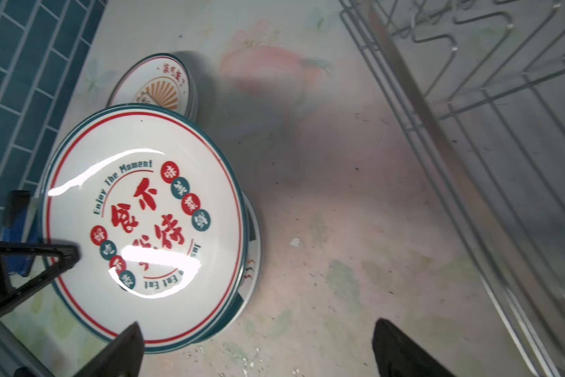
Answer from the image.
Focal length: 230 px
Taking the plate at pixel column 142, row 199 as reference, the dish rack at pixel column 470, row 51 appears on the right side in the photo.
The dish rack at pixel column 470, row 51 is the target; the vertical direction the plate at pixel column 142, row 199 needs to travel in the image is up.
